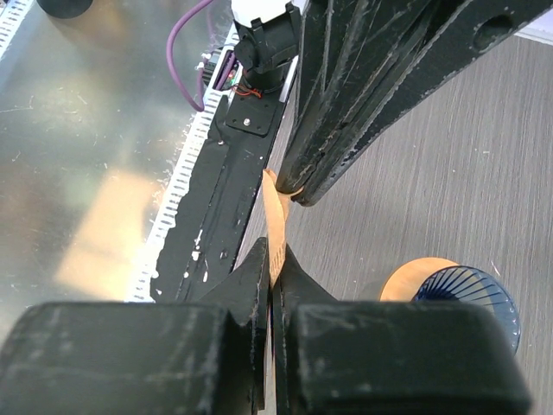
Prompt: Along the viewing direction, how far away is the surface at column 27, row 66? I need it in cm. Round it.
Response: Looks like 55 cm.

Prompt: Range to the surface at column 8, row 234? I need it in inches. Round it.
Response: Looks like 19 in.

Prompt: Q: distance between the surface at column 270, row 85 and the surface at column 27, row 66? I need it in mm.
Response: About 399 mm apart.

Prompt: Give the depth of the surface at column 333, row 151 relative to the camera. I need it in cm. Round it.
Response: Its depth is about 12 cm.

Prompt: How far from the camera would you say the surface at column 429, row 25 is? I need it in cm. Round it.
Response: The depth is 9 cm.

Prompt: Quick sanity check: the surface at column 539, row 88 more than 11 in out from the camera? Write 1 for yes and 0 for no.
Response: 1

